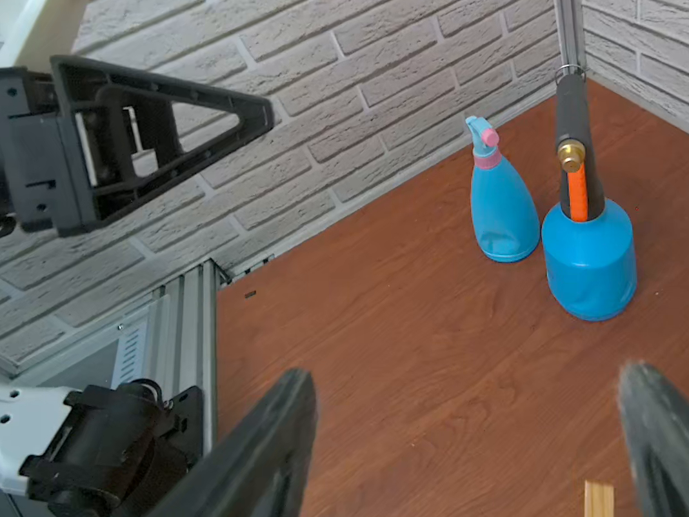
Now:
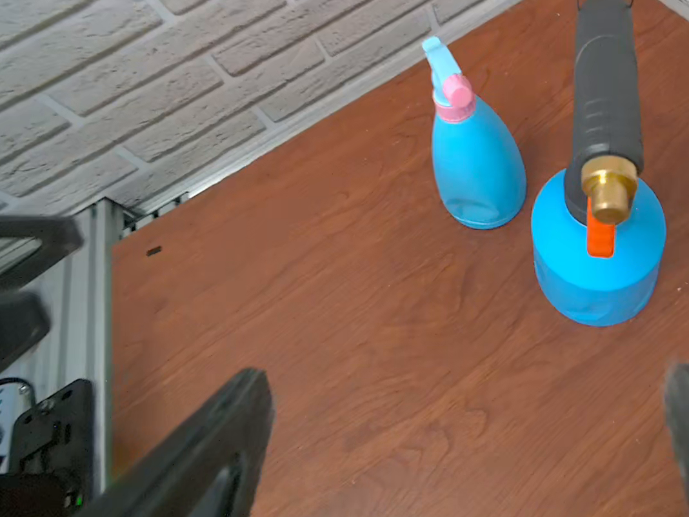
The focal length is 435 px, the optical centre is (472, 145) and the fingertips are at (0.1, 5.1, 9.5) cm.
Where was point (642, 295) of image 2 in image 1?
[625, 287]
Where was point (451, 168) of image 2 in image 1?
[484, 206]
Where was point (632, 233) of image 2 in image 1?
[606, 228]
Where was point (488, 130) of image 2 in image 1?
[511, 179]
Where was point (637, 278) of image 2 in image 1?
[614, 258]
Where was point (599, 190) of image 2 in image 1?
[566, 155]
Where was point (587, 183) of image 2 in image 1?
[562, 155]
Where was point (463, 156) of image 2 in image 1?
[493, 197]
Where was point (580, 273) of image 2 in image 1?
[575, 258]
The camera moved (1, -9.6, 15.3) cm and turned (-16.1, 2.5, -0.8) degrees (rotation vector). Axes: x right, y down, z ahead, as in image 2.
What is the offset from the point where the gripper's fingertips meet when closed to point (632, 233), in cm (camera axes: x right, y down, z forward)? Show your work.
In image 1: (606, 228)
Lens distortion: small
With the camera's turn undone = (606, 228) rotated by (16.1, -2.5, 0.8) degrees = (583, 106)
Disparity in y = 106 - 233 = -127 px
Pixels from centre = 106 - 145 = -39 px
Depth = (focal length × move down - pixels from centre × move ahead) / disparity = (435 × (-9.6) - (-39) × 15.3) / (-127) = (-4176 - (-596.7)) / (-127) = -3579.3 / (-127) = 28.2 cm
Right of the camera ≈ 10.4 cm
Down from the camera ≈ 5.4 cm
Offset = (right, down, depth) - fingertips = (10.4, 5.4, 28.2) - (0.1, 5.1, 9.5) = (10.3, 0.3, 18.7) cm
Between the fingers? no
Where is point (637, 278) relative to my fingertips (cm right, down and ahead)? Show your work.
In image 1: (614, 258)
Lens distortion: small
With the camera's turn undone = (614, 258) rotated by (16.1, -2.5, 0.8) degrees = (588, 134)
Disparity in y = 134 - 278 = -144 px
Pixels from centre = 134 - 145 = -11 px
Depth = (focal length × move down - pixels from centre × move ahead) / disparity = (435 × (-9.6) - (-11) × 15.3) / (-144) = (-4176 - (-168.3)) / (-144) = -4007.7 / (-144) = 27.8 cm
Right of the camera ≈ 10.5 cm
Down from the camera ≈ 7.9 cm
Offset = (right, down, depth) - fingertips = (10.5, 7.9, 27.8) - (0.1, 5.1, 9.5) = (10.4, 2.8, 18.3) cm
Between the fingers? no
